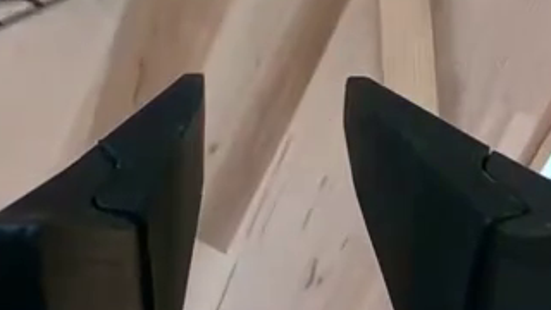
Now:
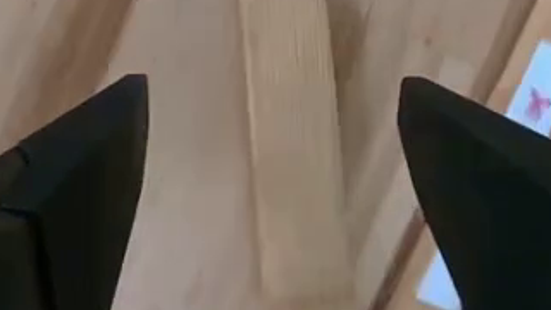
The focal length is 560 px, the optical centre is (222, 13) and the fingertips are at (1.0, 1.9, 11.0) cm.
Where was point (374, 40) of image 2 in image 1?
[468, 96]
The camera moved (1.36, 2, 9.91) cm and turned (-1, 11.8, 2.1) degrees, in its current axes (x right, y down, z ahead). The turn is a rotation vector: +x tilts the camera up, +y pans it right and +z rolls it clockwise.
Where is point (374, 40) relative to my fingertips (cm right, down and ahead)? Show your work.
Match in image 1: (468, 96)
Lens distortion: small
Corrected for the turn = (468, 96) rotated by (1, -11.8, -2.1) degrees = (342, 75)
Shift in y = 75 - 40 = 35 px
Pixels from centre = 75 - 13 = 62 px
Depth = (focal length · move down - pixels from centre · move ahead) / shift = (560 · 2 - 62 · 9.91) / 35 = (1120 - 614.42) / 35 = 505.58 / 35 = 14.4 cm
Right of the camera = (x - centre x) · depth / focal length = (374 - 222) · 14.4 / 560 = 3.9 cm
Down from the camera = (y - centre y) · depth / focal length = (40 - 13) · 14.4 / 560 = 0.7 cm
Offset = (right, down, depth) - fingertips = (3.9, 0.7, 14.4) - (1.0, 1.9, 11.0) = (2.9, -1.2, 3.4) cm
Would the fingertips close on that exact spot? no
